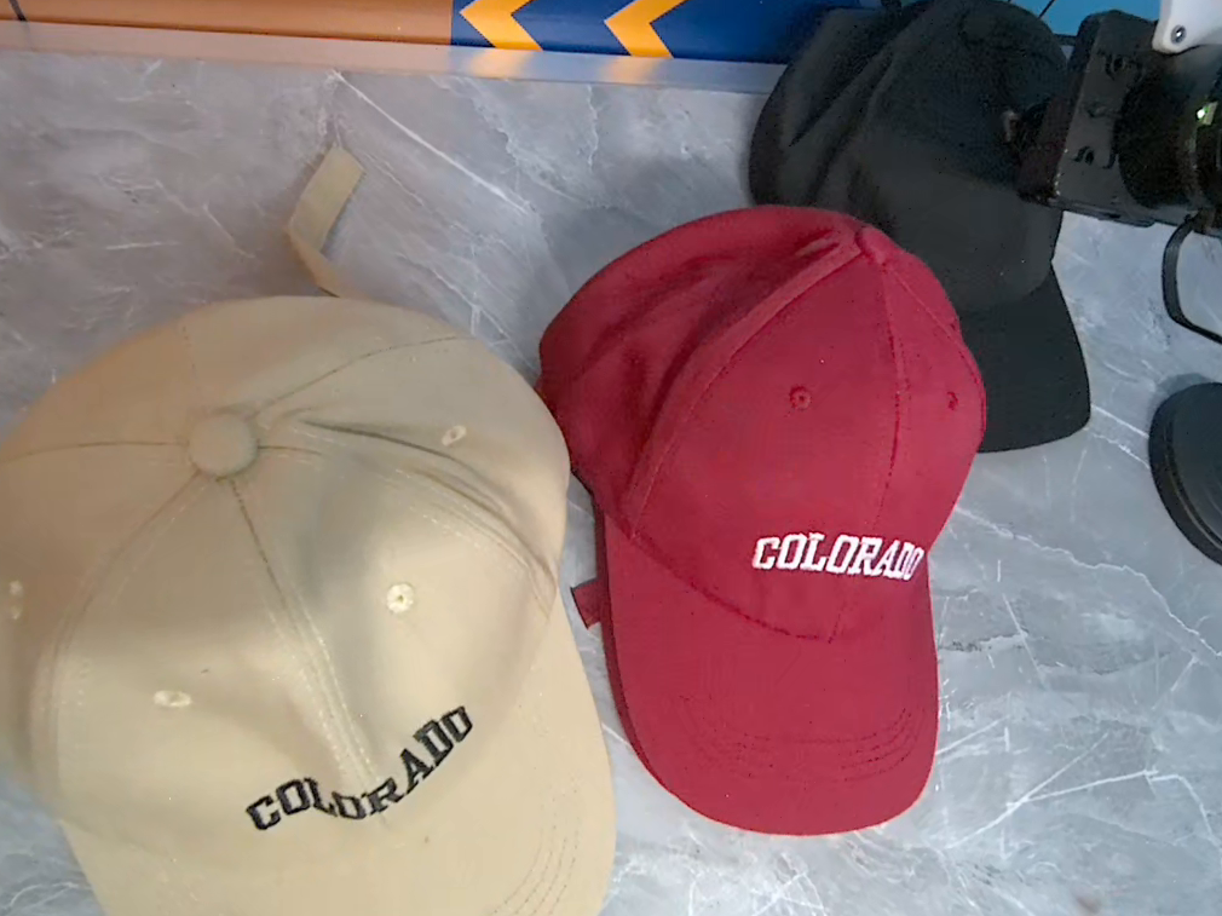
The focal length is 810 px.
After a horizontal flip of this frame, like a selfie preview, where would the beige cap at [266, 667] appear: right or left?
Right
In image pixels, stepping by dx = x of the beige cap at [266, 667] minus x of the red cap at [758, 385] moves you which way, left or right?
Left
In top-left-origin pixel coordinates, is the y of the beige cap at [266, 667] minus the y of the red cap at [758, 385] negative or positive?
Positive
